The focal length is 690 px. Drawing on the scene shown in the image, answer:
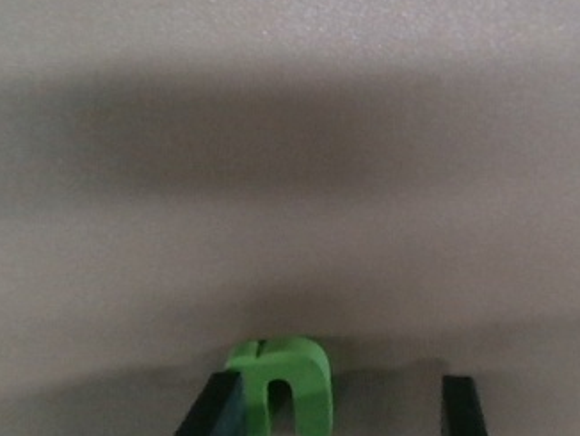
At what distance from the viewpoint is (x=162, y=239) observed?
0.541 ft

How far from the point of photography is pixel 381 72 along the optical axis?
0.152m

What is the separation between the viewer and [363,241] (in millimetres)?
162

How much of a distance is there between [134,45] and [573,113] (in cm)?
10.0

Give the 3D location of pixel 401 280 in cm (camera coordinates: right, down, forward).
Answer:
(2.7, 1.5, 16.3)

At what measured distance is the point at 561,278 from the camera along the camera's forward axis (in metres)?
0.160

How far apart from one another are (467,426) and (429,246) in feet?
0.144

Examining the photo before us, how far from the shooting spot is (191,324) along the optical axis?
0.169 metres

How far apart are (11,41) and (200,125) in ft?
0.144

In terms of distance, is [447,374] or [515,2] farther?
[447,374]

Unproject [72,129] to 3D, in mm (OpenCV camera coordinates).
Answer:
(-48, -20, 160)

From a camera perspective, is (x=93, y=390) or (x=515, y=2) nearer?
(x=515, y=2)

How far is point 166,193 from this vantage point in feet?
0.532

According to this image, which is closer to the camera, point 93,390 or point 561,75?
point 561,75

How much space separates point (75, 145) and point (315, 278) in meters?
0.062

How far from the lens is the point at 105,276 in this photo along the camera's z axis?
168 mm

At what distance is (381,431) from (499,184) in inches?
2.67

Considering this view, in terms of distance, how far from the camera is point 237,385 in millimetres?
158

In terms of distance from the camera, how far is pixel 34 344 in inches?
6.81

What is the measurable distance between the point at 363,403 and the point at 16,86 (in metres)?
0.108

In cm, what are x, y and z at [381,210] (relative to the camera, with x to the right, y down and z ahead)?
(2.1, -0.2, 15.9)
